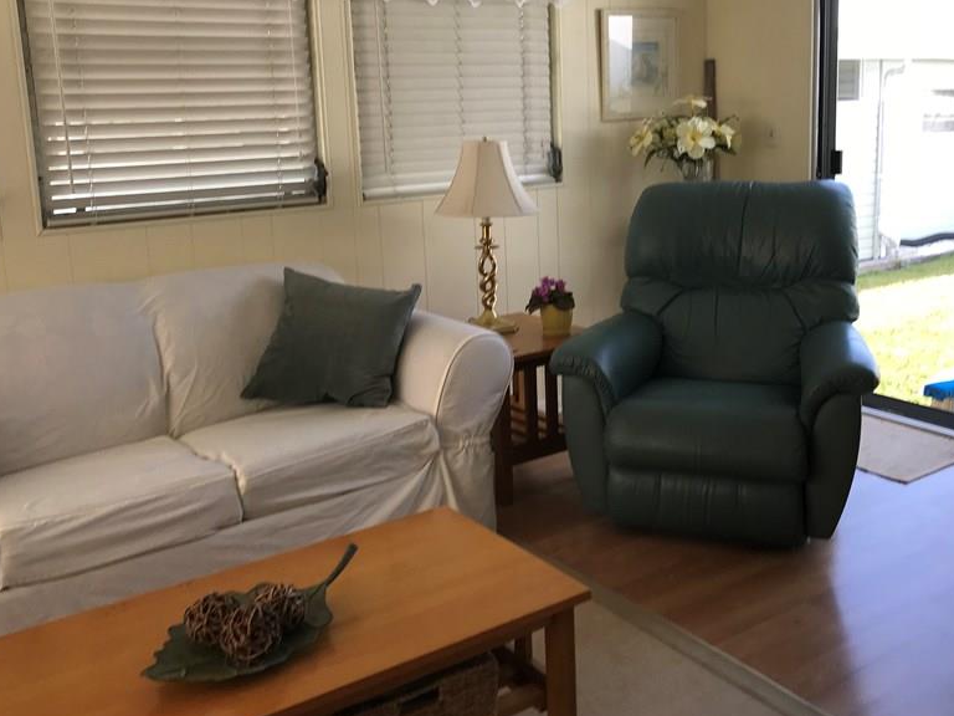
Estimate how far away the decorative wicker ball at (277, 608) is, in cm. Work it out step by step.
Endpoints: (255, 604), (306, 604)
Physical span ≈ 8.9 cm
Span in pixels = 306 − 255 = 51 px
Focal length ≈ 1030 px
Distance from the camera = focal length × physical span / span in pixels = 1030 × 8.9 / 51 = 179.7 cm
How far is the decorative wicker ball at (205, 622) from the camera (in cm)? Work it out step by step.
Endpoints: (221, 591), (197, 643)
Physical span ≈ 10.3 cm
Span in pixels = √((221 − 197)² + (643 − 591)²) = 57 px
Distance from the camera = focal length × physical span / span in pixels = 1030 × 10.3 / 57 = 186.1 cm
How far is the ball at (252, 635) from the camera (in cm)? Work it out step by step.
Endpoints: (219, 635), (283, 635)
Physical span ≈ 11.3 cm
Span in pixels = 283 − 219 = 64 px
Distance from the camera = focal length × physical span / span in pixels = 1030 × 11.3 / 64 = 181.9 cm
